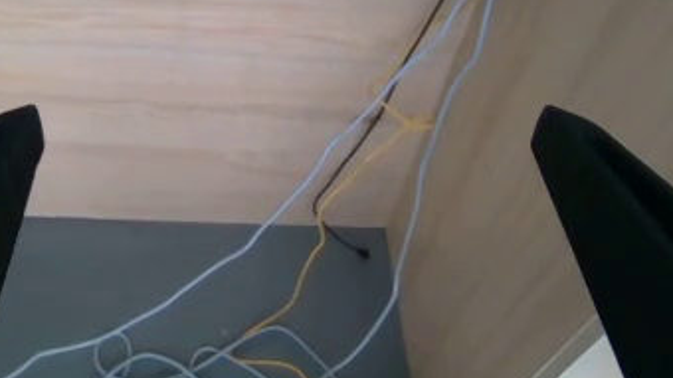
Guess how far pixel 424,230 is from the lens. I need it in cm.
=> 111 cm
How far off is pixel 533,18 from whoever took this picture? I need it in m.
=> 0.79 m
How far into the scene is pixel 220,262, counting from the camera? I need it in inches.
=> 48 in
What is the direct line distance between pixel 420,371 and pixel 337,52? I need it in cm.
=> 53 cm
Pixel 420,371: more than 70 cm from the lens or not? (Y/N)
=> Y
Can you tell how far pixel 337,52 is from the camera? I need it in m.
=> 0.97 m
